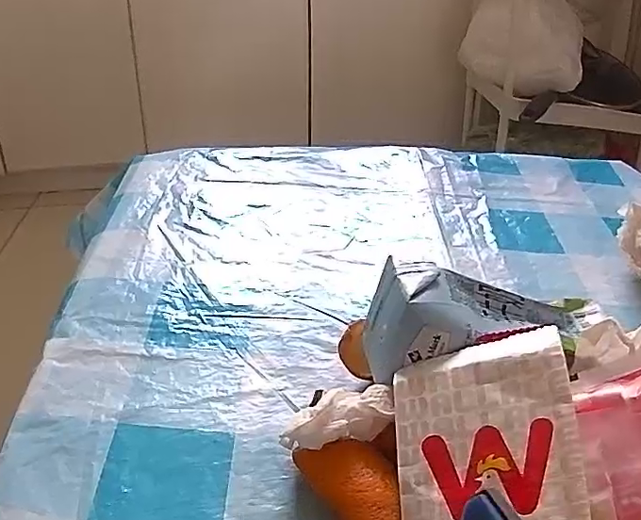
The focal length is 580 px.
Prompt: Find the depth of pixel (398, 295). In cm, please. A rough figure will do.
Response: around 24 centimeters

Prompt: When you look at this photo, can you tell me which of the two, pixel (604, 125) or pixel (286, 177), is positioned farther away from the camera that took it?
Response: pixel (604, 125)

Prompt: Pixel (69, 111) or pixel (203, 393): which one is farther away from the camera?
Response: pixel (69, 111)

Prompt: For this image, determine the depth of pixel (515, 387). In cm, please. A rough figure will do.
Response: around 20 centimeters

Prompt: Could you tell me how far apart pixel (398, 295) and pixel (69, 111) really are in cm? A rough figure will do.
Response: around 119 centimeters

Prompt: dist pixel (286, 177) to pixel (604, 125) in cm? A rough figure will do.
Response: around 83 centimeters

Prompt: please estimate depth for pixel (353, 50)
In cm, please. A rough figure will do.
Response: around 116 centimeters

